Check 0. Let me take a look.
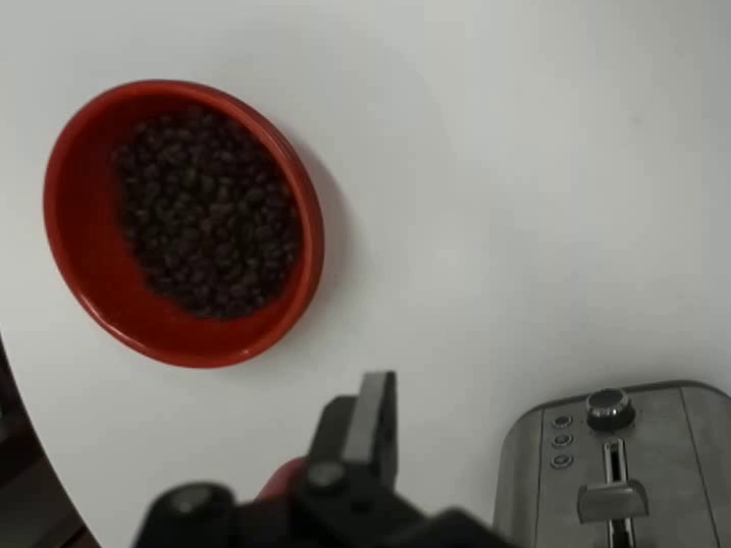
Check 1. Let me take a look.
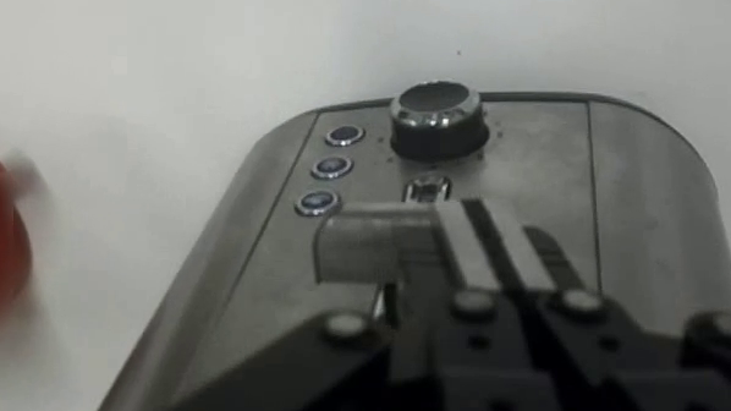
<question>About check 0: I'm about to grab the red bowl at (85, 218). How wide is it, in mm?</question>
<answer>166 mm.</answer>
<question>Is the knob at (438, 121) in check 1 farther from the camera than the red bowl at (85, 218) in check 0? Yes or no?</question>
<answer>No.</answer>
